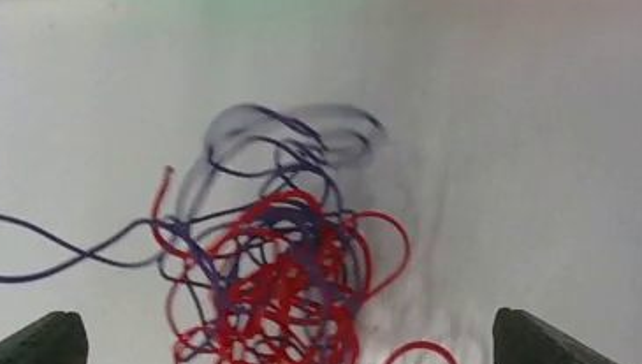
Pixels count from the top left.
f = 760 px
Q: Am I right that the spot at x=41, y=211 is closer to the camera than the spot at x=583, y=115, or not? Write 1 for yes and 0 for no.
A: 0
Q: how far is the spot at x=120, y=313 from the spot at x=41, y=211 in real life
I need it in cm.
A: 7.4 centimetres
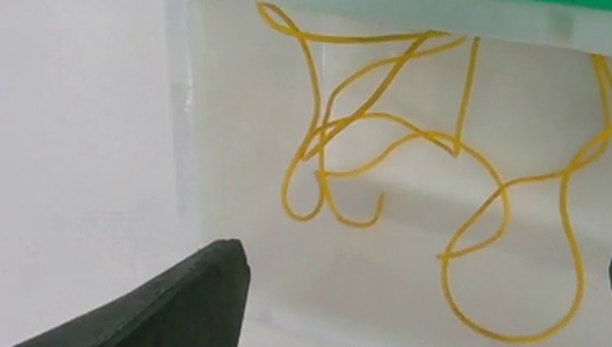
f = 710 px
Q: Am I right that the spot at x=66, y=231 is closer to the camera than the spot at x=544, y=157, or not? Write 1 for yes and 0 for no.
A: 0
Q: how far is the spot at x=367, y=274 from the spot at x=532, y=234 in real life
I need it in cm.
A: 6.6 centimetres
